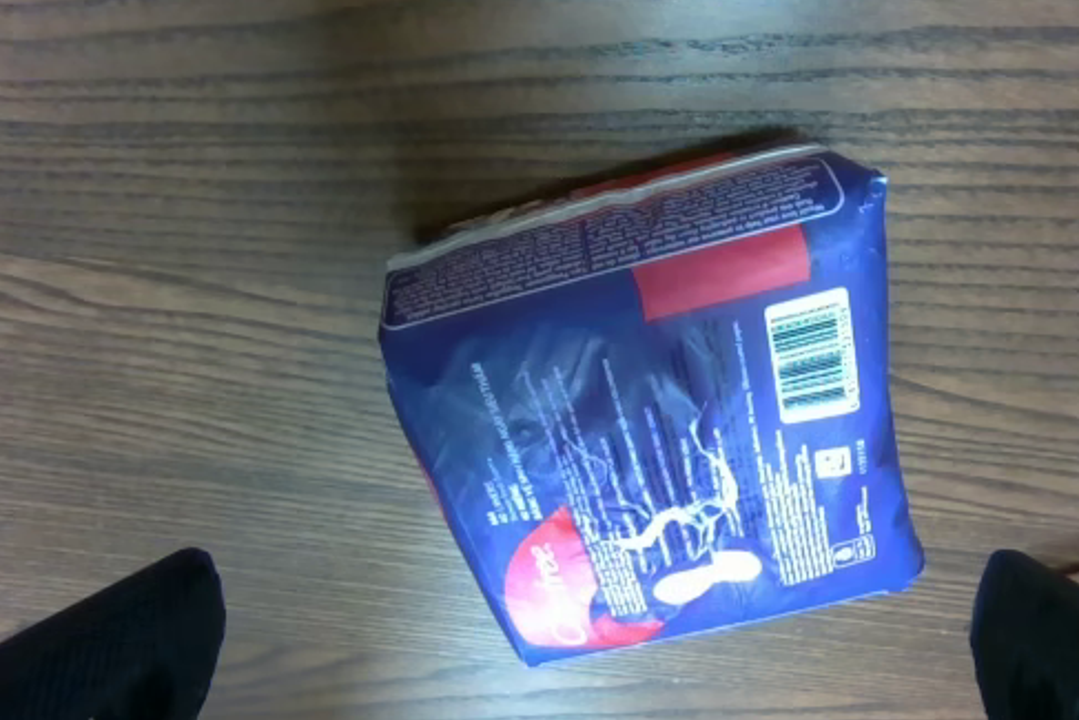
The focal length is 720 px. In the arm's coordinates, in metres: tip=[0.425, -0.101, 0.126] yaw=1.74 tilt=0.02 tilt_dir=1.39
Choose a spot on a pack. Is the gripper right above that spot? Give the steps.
Pack: at (632, 333)
Going straight down, the gripper lands at: (572, 339)
Error right in the image ≈ 0.013 m
Error up in the image ≈ 0.002 m
Image right, in the arm's axes = (cos(yaw), sin(yaw)) = (cos(1.74), sin(1.74)) = (-0.168, 0.986)
Image up, in the arm's axes = (-sin(yaw), cos(yaw)) = (-0.986, -0.168)
Move = error right × image right + error up × image up = 0.013 × (-0.168, 0.986) + 0.002 × (-0.986, -0.168) = (-0.004, 0.012) m
Goal = tip + move = (0.425, -0.101) + (-0.004, 0.012) = (0.421, -0.089) m
Length of the move = √((-0.004)² + 0.012²) = 0.013 m
Lined up (within 0.02 m)? 0.013 < 0.02, so yes
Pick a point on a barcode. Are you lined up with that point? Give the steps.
Barcode: at (809, 322)
Going straight down, the gripper lands at: (572, 339)
Error right in the image ≈ 0.053 m
Error up in the image ≈ 0.004 m
Image right, in the arm's axes = (cos(yaw), sin(yaw)) = (cos(1.74), sin(1.74)) = (-0.168, 0.986)
Image up, in the arm's axes = (-sin(yaw), cos(yaw)) = (-0.986, -0.168)
Move = error right × image right + error up × image up = 0.053 × (-0.168, 0.986) + 0.004 × (-0.986, -0.168) = (-0.013, 0.052) m
Goal = tip + move = (0.425, -0.101) + (-0.013, 0.052) = (0.412, -0.049) m
Length of the move = √((-0.013)² + 0.052²) = 0.054 m
Lined up (within 0.02 m)? 0.054 ≥ 0.02, so no
